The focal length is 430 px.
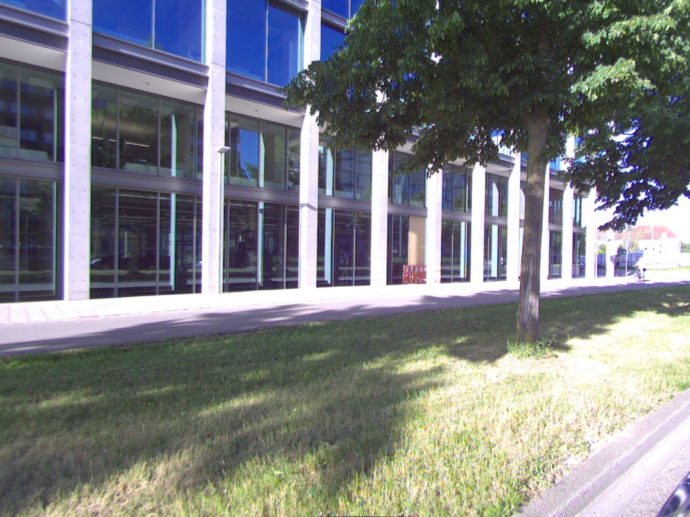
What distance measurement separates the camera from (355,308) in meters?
11.5

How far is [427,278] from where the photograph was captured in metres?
21.2

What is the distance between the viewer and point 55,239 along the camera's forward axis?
1333cm

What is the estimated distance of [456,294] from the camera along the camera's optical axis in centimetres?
1531

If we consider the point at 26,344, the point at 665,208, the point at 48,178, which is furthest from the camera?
the point at 665,208

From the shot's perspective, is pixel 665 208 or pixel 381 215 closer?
pixel 665 208

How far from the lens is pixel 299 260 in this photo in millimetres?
16677

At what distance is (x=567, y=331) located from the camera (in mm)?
8074

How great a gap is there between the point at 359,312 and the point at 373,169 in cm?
970

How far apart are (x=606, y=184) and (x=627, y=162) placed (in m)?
0.85

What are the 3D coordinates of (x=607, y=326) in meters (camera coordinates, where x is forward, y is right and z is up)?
(8.52, 5.38, -1.35)

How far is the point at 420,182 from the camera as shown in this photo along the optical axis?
25.5 metres

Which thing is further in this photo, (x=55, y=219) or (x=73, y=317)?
(x=55, y=219)

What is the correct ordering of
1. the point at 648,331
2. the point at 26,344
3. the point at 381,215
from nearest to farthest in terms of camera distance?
1. the point at 26,344
2. the point at 648,331
3. the point at 381,215

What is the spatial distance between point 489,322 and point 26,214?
1318 centimetres

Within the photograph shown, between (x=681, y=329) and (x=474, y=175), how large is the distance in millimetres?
16524

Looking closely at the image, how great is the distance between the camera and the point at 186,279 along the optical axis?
2023 centimetres

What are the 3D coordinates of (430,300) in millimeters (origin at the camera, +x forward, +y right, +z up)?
(13362, 2691, -1279)

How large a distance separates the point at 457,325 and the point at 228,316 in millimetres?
5043

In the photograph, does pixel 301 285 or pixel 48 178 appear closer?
pixel 48 178

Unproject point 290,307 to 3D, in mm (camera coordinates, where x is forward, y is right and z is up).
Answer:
(11262, -1393, -1228)

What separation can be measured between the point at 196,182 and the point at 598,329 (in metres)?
13.3

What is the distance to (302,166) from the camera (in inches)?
652
